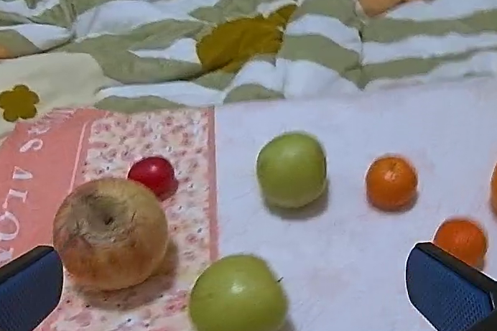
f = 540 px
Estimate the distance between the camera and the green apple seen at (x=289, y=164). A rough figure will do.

about 36 centimetres

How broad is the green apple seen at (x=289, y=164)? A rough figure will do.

about 5 centimetres

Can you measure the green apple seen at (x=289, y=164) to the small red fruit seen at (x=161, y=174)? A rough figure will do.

about 10 centimetres

